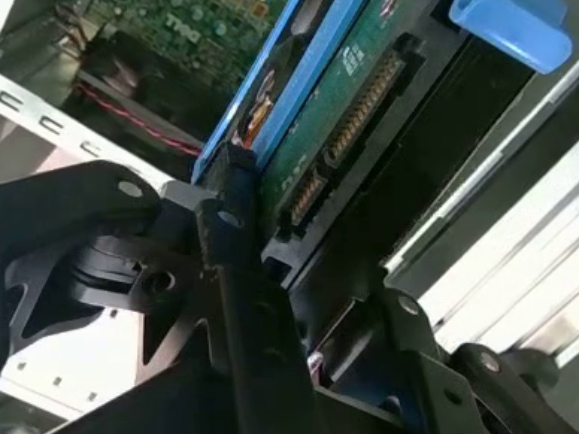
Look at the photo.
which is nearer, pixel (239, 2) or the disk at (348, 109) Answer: The disk at (348, 109).
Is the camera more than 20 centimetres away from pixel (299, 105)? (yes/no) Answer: No.
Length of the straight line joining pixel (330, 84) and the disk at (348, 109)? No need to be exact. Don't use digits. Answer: Two centimetres.
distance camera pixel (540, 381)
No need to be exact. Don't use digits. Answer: Fifty-nine centimetres.
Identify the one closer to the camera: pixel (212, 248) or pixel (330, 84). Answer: Pixel (212, 248).
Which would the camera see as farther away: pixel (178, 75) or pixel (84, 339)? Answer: Pixel (84, 339).
